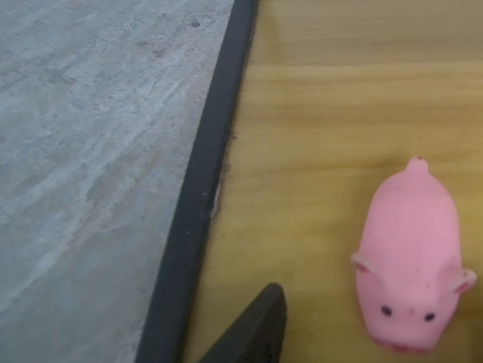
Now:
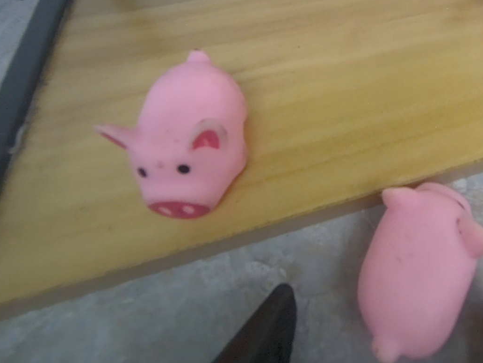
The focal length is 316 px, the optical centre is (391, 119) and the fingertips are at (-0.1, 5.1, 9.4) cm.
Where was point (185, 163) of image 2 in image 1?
[433, 311]
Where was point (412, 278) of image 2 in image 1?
out of view
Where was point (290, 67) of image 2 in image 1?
[473, 168]
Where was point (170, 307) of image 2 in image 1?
out of view
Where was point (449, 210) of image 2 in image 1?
out of view
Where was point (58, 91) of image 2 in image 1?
[246, 148]
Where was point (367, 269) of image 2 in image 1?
out of view
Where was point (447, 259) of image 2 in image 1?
out of view
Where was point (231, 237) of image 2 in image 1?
out of view
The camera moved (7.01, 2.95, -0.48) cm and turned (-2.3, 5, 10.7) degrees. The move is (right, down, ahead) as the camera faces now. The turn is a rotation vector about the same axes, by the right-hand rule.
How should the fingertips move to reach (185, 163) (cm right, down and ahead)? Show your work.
Same point in image 1: (433, 311)
Lens distortion: small
Corrected for the turn = (433, 311) rotated by (2.3, -5, -10.7) degrees = (437, 284)
Disparity in x = 437 − 185 = 252 px
Pixels from centre = 437 − 391 = 46 px
Depth = (focal length × move right − pixels from centre × move ahead) ÷ disparity = (316 × 7.01 − 46 × (-0.48)) ÷ 252 = (2215.16 − (-22.08)) ÷ 252 = 2237.24 ÷ 252 = 8.9 cm
Right of the camera = (x − centre x) × depth ÷ focal length = (185 − 391) × 8.9 ÷ 316 = -5.8 cm
Down from the camera = (y − centre y) × depth ÷ focal length = (163 − 119) × 8.9 ÷ 316 = 1.2 cm
Offset = (right, down, depth) − fingertips = (-5.8, 1.2, 8.9) − (-0.1, 5.1, 9.4) = (-5.7, -3.9, -0.5) cm
Would the fingertips close on that exact spot? no
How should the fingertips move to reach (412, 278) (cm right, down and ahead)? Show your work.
Same point in image 1: out of view, so can't triangulate
Estimated depth ≈ 8.2 cm
Right of the camera ≈ 0.6 cm
Down from the camera ≈ 3.9 cm
Offset = (right, down, depth) − fingertips = (0.6, 3.9, 8.2) − (-0.1, 5.1, 9.4) = (0.7, -1.2, -1.2) cm
Would the fingertips close on that exact spot? maybe
